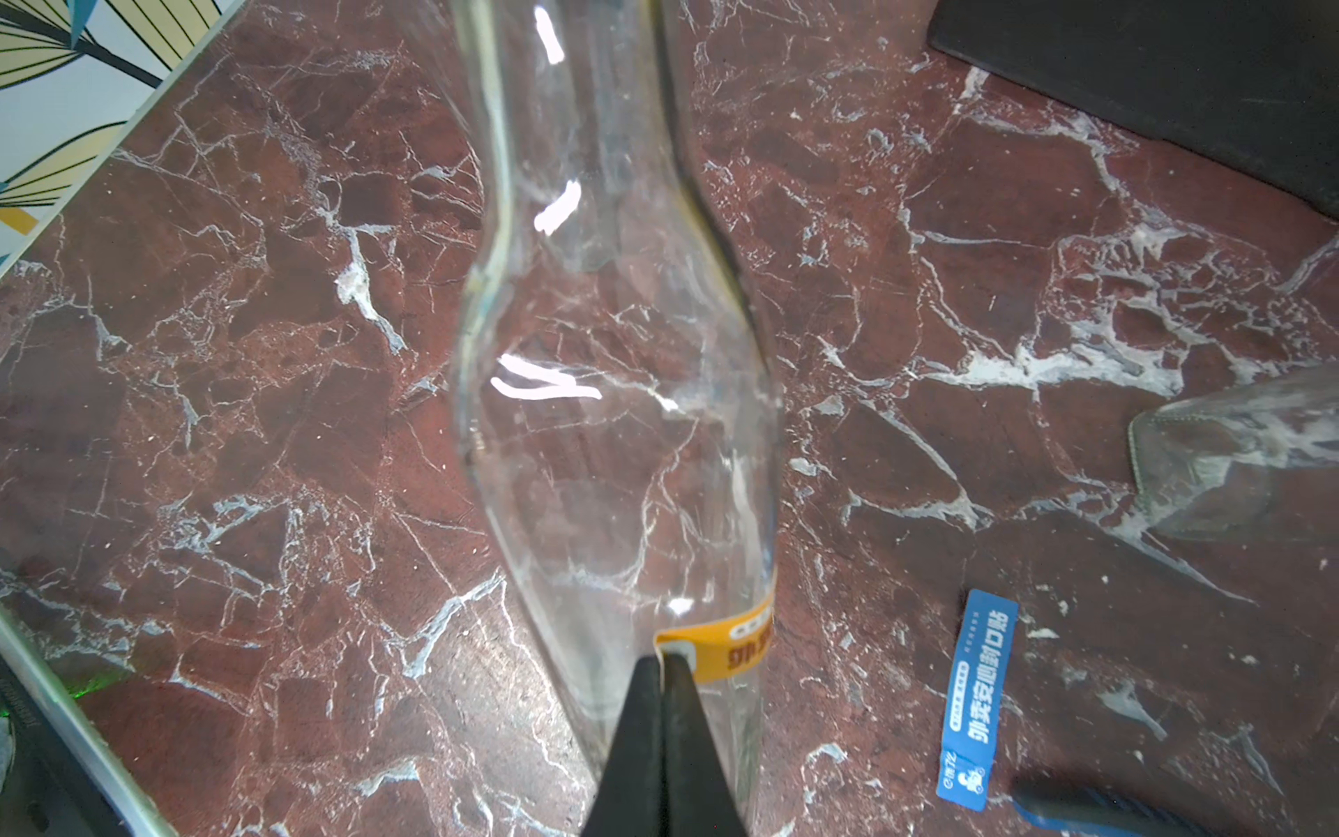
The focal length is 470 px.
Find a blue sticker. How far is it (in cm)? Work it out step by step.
Position in the image: (992, 614)
Endpoints: (948, 695), (1000, 704)
Size in pixels = √((1000 - 948)² + (704 - 695)²) = 53 px
Physical size ≈ 2.1 cm
Depth = focal length × physical size / size in pixels = 470 × 2.1 / 53 = 18.6 cm
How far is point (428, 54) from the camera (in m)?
0.31
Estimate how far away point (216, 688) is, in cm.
24.1
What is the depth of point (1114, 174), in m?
0.24
